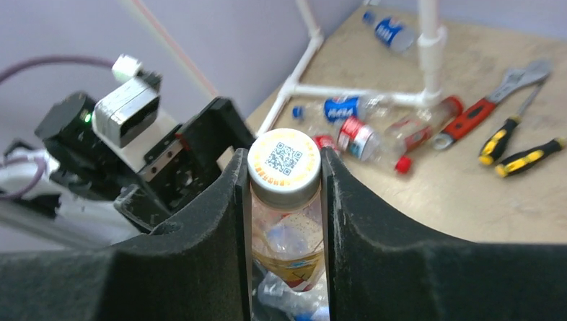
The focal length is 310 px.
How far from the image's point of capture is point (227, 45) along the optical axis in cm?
76.0

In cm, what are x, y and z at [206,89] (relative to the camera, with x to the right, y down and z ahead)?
(-18.5, -17.0, 75.5)

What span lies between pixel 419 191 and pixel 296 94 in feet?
1.314

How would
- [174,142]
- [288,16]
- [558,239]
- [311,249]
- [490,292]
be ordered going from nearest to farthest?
[490,292]
[311,249]
[174,142]
[558,239]
[288,16]

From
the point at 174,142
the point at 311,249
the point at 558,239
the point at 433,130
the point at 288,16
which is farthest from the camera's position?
the point at 288,16

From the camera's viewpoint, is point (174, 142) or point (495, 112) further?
point (495, 112)

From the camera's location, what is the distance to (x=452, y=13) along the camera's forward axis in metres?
0.707

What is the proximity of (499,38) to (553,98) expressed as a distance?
0.185 metres

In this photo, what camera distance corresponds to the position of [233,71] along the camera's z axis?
0.791 meters

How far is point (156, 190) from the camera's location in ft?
0.883

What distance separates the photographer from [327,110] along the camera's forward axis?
2.237 feet

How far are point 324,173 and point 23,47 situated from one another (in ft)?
2.120

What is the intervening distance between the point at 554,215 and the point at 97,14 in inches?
32.95

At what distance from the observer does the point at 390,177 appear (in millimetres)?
600

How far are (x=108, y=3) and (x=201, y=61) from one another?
212mm

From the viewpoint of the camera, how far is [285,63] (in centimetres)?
87.5

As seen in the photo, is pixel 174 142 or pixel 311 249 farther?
pixel 174 142

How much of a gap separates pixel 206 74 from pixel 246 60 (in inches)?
4.47

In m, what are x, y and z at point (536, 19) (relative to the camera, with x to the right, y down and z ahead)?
(0.478, -0.267, 0.592)

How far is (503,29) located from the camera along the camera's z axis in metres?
0.657

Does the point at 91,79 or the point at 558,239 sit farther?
the point at 91,79

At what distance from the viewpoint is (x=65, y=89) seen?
59.2cm

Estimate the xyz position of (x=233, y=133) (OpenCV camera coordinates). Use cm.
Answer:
(-4.7, -2.5, 29.5)
